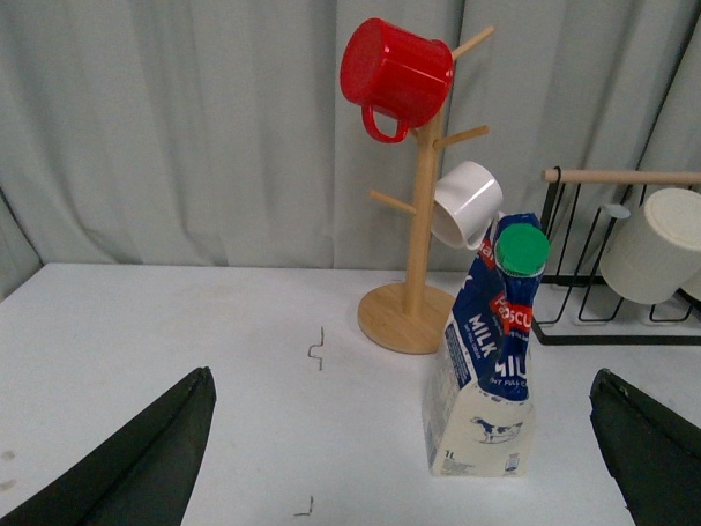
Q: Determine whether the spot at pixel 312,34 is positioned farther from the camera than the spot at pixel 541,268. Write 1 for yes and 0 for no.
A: 1
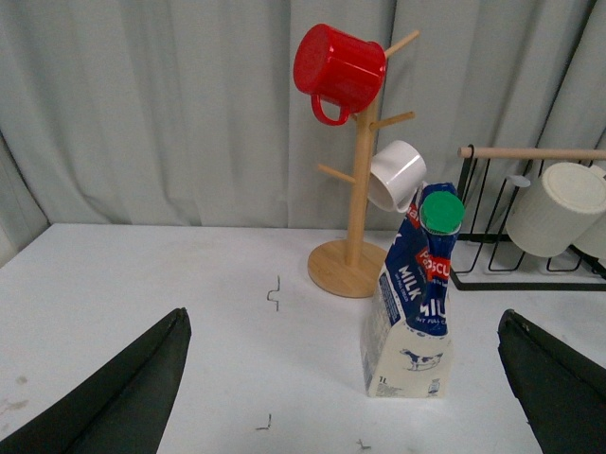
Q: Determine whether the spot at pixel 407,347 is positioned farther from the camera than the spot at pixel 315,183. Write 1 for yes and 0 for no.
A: 0
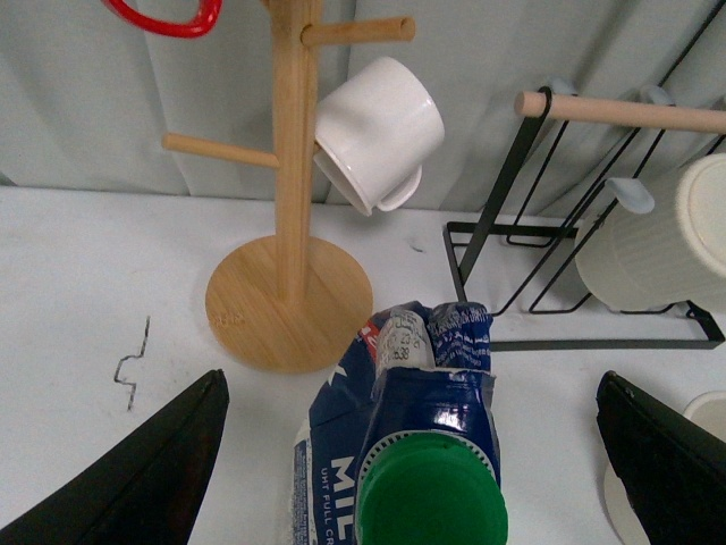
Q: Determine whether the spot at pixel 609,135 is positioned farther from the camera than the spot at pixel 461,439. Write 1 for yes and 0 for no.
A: 1
